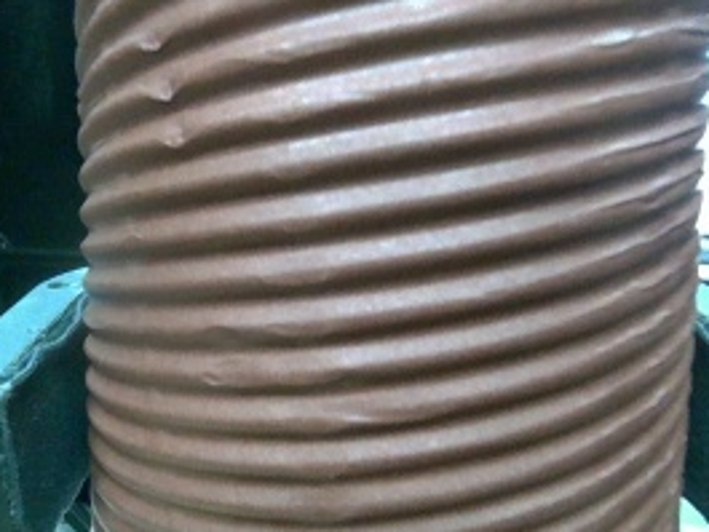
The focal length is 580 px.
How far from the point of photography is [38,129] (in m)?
1.316

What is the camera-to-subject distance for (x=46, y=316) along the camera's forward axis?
0.076 m

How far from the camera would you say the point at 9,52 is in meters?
1.277

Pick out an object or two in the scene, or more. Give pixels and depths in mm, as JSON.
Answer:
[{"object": "cup", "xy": [397, 263], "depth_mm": 51}]

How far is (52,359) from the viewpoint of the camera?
0.070m

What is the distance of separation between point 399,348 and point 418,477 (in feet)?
0.039

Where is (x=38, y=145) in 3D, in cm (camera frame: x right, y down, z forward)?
(-75.0, -28.6, 132.5)

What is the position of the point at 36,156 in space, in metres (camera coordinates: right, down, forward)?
(-0.761, -0.262, 1.332)

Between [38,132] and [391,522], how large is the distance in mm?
1510

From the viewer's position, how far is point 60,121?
131.1 cm

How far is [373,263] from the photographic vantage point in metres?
0.051

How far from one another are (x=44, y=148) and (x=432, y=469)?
1.505m

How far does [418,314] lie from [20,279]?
5.157 feet

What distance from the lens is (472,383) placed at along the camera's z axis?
5.3 cm

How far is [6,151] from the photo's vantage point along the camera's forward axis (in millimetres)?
1331
